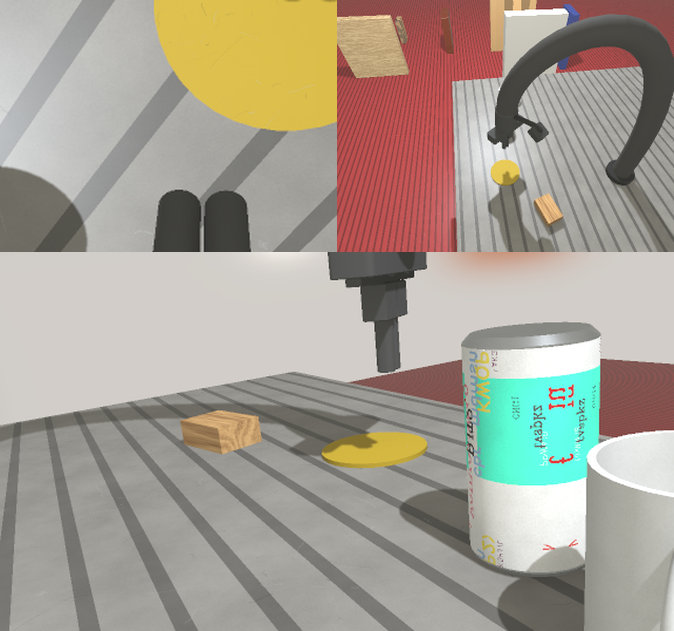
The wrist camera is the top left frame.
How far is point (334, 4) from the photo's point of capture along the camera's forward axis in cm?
22.8

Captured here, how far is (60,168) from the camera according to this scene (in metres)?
0.268

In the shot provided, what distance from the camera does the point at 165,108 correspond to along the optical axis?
9.99 inches

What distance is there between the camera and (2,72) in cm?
25.0

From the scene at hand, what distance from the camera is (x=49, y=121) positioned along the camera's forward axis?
0.258 m

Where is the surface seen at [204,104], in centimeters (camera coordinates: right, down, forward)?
(1.4, -0.8, 25.2)

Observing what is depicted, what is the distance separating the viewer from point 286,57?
23.8 centimetres

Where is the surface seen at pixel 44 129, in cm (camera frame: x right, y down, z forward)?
(-4.8, 0.1, 26.0)

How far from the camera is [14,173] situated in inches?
10.64

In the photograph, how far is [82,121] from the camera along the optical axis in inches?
10.15

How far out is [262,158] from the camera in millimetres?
262
